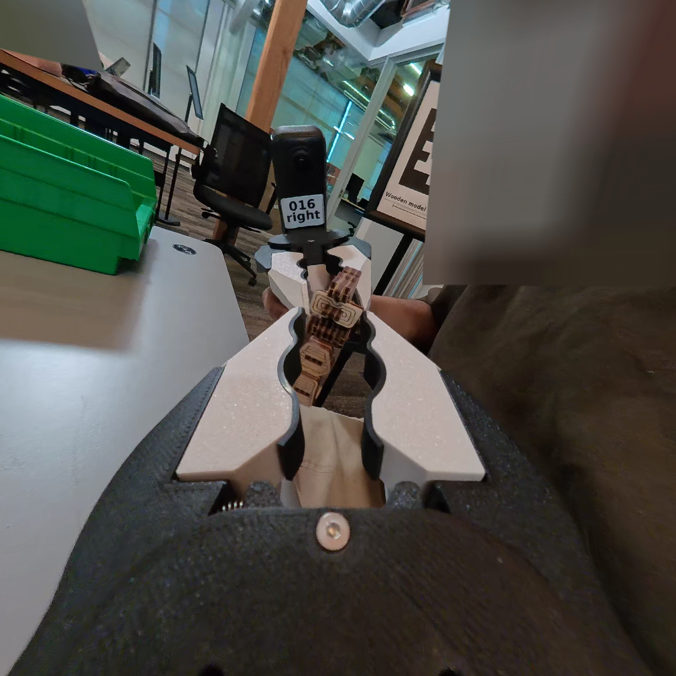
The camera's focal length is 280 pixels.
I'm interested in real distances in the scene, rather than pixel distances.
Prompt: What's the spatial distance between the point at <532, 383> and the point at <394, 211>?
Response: The distance from the point at <532, 383> to the point at <394, 211> is 54.1 centimeters.

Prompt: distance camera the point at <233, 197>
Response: Along the camera's viewing axis, the point at <233, 197> is 228.9 centimeters out.

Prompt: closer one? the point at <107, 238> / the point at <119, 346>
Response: Between the point at <107, 238> and the point at <119, 346>, the one that comes first in depth is the point at <119, 346>.

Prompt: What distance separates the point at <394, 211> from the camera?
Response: The distance from the camera to the point at <394, 211> comes out to 65.1 centimeters.

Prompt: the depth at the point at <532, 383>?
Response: The z-distance from the camera to the point at <532, 383> is 22.0 centimeters.

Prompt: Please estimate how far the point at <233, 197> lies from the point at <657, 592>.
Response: Going straight from the point at <233, 197> to the point at <657, 592> covers 268.6 centimeters.

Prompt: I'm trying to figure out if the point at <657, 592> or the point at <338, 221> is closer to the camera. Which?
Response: The point at <657, 592> and the point at <338, 221> differ in depth, and the closer of them is the point at <657, 592>.

